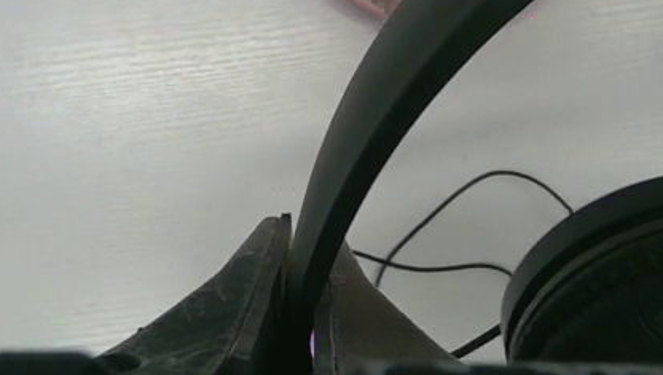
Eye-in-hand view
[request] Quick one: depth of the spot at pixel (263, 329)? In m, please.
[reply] Close to 0.089 m.
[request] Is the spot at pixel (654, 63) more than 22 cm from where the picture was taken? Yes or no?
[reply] Yes.
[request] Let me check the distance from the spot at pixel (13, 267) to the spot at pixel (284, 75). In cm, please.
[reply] About 18.9 cm.
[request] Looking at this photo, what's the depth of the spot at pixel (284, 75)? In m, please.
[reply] 0.403 m from the camera.
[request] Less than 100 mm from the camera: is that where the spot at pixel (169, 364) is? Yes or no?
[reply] Yes.
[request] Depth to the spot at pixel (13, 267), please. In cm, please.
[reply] Close to 39.3 cm.
